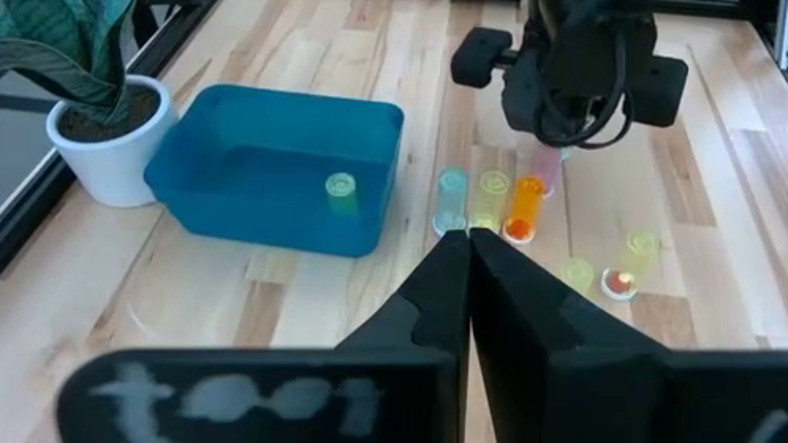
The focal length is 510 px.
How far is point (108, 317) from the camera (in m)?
0.370
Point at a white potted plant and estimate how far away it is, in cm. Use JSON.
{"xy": [117, 128], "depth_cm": 41.4}
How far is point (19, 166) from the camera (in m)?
1.570
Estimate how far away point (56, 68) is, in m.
0.340
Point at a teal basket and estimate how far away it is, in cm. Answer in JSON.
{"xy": [261, 144], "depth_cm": 49.2}
